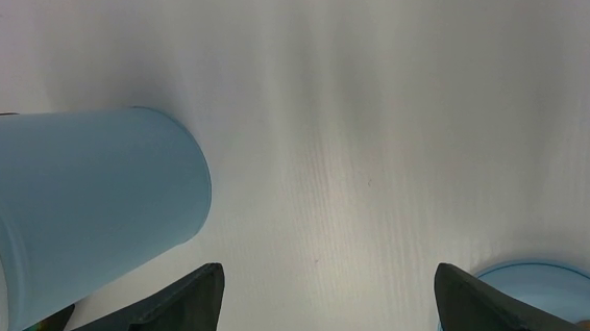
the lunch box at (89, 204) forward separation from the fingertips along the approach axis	5.0 centimeters
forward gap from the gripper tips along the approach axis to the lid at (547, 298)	2.7 centimeters
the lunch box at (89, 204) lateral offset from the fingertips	11.5 centimeters to the left
